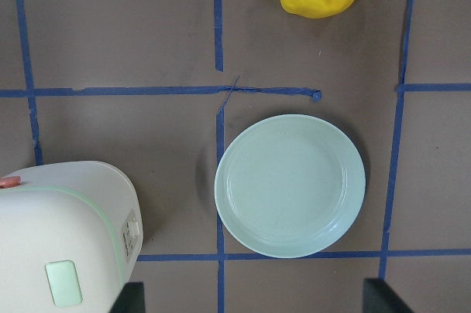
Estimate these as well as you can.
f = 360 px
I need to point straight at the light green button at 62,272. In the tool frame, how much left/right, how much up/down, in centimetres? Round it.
The sideways and vertical offset from the gripper's axis to the light green button at 62,272 is 16 cm left and 6 cm down.
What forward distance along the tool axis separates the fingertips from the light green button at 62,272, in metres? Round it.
Roughly 0.16 m ahead of the tips.
